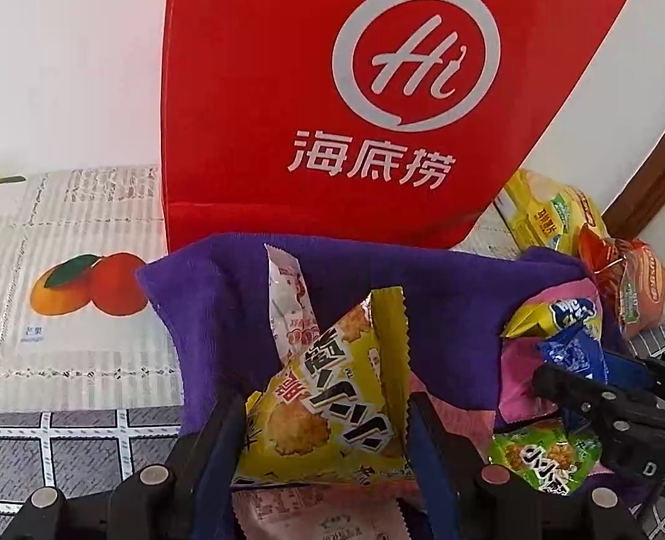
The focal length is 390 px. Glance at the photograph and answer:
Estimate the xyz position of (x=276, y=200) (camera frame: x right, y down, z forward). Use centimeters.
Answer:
(-3.2, -4.0, 21.7)

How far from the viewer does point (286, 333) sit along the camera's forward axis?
187 millimetres

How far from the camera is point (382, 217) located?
0.25 m

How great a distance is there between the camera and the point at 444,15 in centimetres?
13.8

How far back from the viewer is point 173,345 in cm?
19.9

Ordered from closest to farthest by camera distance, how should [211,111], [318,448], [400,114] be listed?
[318,448]
[211,111]
[400,114]

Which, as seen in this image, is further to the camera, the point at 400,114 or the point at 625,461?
the point at 400,114

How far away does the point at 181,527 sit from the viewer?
5.6 cm

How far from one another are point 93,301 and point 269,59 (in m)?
0.17

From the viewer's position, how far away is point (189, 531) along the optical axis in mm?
55

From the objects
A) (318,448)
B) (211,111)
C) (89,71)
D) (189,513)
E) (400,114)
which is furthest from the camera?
(89,71)

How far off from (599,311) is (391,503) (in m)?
0.20

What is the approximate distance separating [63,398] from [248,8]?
7.99 inches

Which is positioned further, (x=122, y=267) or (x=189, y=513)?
(x=122, y=267)

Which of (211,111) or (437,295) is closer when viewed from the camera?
(211,111)

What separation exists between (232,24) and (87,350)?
18.0cm

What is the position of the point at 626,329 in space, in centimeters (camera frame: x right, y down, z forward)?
(29.7, 5.2, 30.3)

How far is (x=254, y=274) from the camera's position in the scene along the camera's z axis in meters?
0.21

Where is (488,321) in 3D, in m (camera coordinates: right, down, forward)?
(0.116, 0.037, 0.268)

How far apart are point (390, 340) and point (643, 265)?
1.297 ft

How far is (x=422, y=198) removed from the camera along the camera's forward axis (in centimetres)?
23.8

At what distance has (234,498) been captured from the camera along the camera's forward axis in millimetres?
144

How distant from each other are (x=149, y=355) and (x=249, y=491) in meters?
0.09
